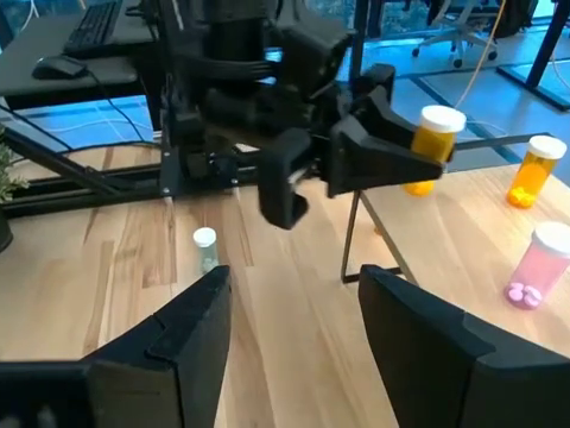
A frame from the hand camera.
Looking through the camera, pixel (240,155) is about 26 inches away.
As far as I can tell, pixel (261,362) is 16 inches from the camera.
Between pixel (241,363) and pixel (549,247), the one more in the foreground is pixel (549,247).
Out of pixel (473,339) and pixel (330,327), the one further from the camera is pixel (330,327).
The scene depth at pixel (146,144) is 29 inches.
The real-world distance between pixel (241,363) and pixel (473,339) is approximately 15 inches.
